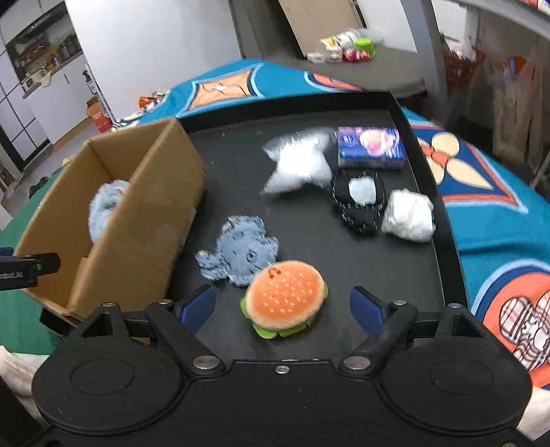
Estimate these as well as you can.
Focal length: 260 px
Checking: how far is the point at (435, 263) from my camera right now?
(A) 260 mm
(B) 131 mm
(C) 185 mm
C

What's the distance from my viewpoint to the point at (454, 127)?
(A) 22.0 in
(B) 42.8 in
A

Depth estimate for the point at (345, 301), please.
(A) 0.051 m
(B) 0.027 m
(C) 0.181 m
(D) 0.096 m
C

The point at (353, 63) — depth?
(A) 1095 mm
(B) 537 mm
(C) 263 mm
B

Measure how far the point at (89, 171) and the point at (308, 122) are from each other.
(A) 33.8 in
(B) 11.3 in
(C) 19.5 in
B

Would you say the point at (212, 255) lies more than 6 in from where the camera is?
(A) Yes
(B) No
A

